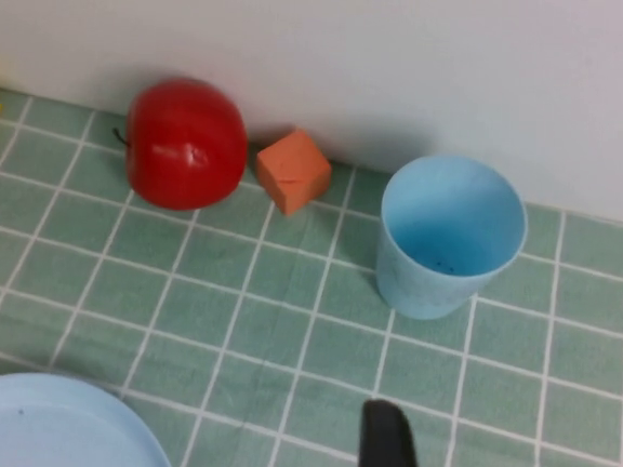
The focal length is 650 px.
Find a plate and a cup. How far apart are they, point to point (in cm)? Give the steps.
Plate: pixel (30, 445), depth ≈ 39.2 cm
Cup: pixel (453, 216), depth ≈ 41.3 cm
Gap across the image ≈ 29.3 cm
Depth gap = 41.3 − 39.2 = 2.1 cm
Distance = √(gap across the image² + depth gap²) = √(29.3² + 2.1²) = 29.4 cm
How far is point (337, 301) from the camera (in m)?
0.45
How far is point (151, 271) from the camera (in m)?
0.46
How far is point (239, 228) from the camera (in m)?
0.48
